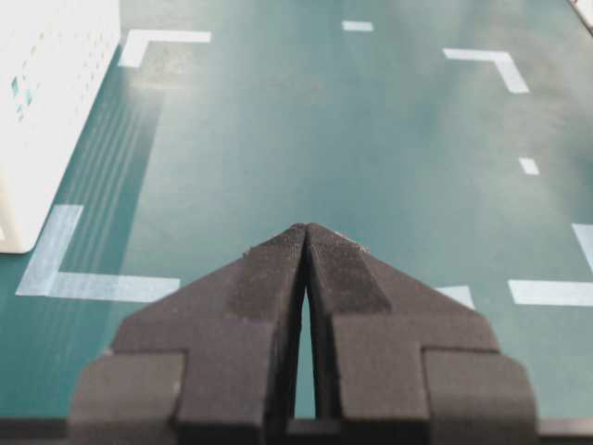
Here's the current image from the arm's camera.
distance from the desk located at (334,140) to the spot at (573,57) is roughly two hundred ninety-seven millimetres
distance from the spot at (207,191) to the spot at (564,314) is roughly two hundred thirty-four millimetres
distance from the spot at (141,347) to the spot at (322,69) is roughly four hundred seventy-four millimetres
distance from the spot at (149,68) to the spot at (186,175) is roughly one hundred forty-four millimetres
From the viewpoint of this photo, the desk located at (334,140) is four hundred forty-seven millimetres away.
